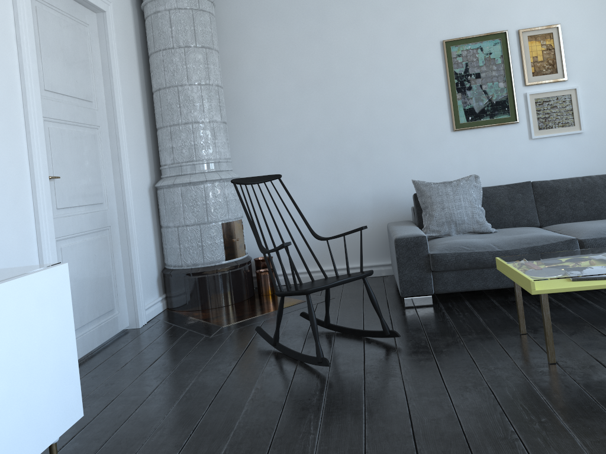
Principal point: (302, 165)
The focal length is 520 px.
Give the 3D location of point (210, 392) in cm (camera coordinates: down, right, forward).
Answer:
(108, -44, 247)

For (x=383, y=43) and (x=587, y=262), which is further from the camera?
(x=587, y=262)

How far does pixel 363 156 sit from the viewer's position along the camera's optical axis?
4710mm

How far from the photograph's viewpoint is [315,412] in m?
2.14

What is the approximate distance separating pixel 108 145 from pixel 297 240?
1.87m

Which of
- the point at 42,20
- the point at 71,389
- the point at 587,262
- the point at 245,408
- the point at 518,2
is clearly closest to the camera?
the point at 71,389

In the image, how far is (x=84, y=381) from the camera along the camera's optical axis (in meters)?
2.81

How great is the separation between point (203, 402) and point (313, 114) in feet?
9.52

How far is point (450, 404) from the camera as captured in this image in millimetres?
2072

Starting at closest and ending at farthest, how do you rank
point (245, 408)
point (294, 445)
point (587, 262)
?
point (294, 445) < point (245, 408) < point (587, 262)

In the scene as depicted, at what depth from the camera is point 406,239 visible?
3523 mm

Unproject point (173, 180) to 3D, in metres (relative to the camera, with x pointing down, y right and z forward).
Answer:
(0.13, -1.05, 4.22)

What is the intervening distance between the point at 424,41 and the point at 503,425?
11.4 feet

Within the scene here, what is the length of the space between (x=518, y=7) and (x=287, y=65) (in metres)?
2.09

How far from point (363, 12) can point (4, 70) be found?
10.00 ft

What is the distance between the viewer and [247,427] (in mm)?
2075

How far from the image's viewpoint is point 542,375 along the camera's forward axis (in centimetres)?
224

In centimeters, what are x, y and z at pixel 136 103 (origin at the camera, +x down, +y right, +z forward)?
(-50, -137, 428)

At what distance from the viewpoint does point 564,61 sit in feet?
14.8

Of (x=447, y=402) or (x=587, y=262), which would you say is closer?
(x=447, y=402)

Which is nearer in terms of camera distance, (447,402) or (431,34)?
(447,402)

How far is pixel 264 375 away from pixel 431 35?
10.8ft

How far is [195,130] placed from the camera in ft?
14.0
